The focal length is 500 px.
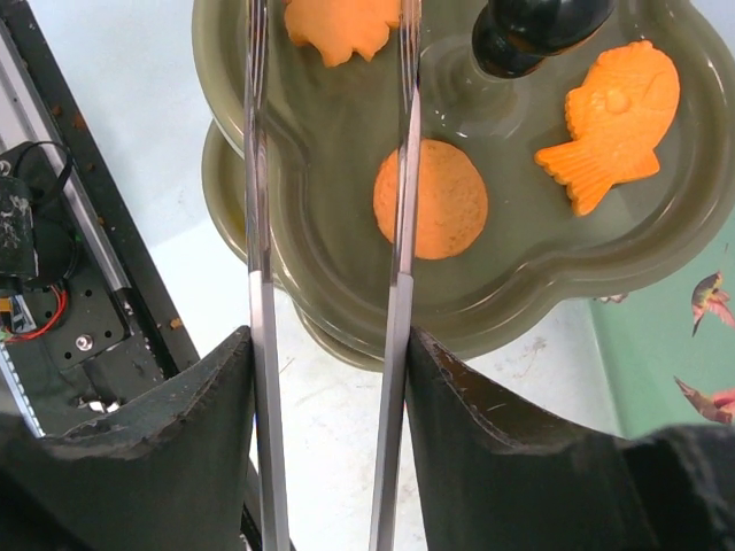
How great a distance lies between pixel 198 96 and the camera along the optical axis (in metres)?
0.44

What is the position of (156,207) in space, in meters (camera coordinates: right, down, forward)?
(-0.189, -0.061, 0.430)

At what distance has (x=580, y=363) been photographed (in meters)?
0.44

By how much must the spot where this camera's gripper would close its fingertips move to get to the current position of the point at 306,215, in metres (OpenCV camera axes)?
(-0.010, -0.040, 0.026)

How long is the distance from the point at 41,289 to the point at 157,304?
96mm

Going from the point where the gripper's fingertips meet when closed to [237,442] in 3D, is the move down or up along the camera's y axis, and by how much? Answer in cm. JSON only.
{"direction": "down", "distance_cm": 2.0}

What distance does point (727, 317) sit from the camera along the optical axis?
0.44 m

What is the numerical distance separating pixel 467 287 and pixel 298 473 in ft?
1.01

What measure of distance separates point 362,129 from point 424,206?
0.118 ft

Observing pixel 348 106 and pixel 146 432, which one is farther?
pixel 348 106

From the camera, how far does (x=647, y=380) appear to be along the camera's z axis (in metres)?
0.43

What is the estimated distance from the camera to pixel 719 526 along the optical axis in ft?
0.10

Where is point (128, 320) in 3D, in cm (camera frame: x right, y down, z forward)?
(-21.2, 4.0, 42.1)

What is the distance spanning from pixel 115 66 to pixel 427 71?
0.38m

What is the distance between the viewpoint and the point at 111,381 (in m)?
0.42

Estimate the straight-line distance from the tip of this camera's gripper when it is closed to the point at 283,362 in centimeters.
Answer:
29.1

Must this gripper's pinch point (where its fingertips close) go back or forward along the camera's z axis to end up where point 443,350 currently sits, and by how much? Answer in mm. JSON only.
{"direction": "back", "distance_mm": 30}

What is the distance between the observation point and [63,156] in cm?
42.7

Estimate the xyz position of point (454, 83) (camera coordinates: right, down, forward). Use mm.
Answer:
(30, -69, 179)

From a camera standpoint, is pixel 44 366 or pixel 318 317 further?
pixel 44 366

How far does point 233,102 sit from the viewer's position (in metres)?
0.17

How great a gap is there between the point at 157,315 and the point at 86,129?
185 mm

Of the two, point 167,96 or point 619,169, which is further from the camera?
point 167,96

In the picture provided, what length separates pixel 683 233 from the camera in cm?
18.4

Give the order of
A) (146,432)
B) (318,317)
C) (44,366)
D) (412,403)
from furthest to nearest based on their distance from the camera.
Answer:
(44,366)
(318,317)
(412,403)
(146,432)

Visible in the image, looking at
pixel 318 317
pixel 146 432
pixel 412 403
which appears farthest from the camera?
pixel 318 317
